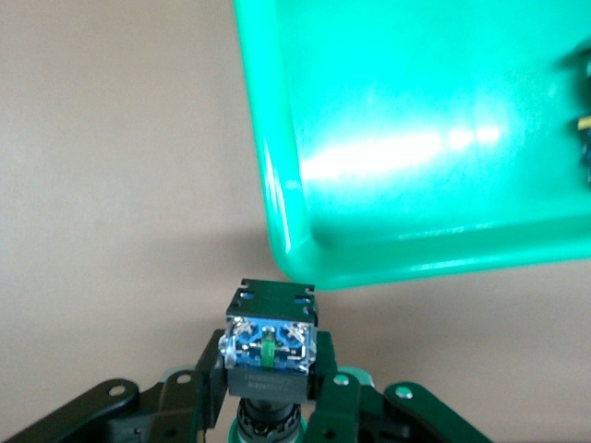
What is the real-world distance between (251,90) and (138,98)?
8.8 centimetres

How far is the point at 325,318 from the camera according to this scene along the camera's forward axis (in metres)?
0.23

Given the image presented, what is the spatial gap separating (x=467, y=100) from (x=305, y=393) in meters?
0.18

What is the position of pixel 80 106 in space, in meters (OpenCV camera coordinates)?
(-0.150, -0.081, 0.245)

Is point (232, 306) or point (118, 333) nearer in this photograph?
point (232, 306)

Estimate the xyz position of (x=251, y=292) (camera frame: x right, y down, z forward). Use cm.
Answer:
(-1.8, 2.8, 14.3)

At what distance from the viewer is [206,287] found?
23.9cm

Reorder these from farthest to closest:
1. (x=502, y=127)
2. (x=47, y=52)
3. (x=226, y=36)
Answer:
(x=47, y=52) → (x=226, y=36) → (x=502, y=127)

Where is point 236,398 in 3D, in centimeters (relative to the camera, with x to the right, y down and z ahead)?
(-4.1, 11.8, 24.0)

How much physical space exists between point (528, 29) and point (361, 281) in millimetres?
172

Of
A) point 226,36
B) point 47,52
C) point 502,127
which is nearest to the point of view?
point 502,127

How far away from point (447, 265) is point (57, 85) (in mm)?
281

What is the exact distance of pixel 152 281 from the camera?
0.802ft

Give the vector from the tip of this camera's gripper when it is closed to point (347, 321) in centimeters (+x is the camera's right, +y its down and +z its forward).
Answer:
(4.2, 0.3, 6.2)

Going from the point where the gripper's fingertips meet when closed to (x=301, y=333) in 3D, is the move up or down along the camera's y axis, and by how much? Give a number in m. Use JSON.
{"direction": "up", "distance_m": 0.022}

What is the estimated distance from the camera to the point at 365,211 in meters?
0.22

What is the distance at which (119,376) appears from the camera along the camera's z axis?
9.97 inches

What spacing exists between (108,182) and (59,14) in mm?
120

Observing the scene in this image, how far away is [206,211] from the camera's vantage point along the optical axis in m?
0.23

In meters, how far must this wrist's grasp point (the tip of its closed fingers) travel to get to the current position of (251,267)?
0.08

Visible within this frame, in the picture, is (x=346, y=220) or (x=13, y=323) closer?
(x=346, y=220)

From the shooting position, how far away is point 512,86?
20.4 centimetres

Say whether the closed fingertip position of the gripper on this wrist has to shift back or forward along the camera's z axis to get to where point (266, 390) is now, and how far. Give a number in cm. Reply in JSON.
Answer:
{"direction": "back", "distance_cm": 3.9}

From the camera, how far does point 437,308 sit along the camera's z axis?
21.7cm

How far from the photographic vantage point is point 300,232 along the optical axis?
0.709 ft

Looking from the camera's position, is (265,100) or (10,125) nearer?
(265,100)

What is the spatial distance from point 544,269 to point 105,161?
0.943ft
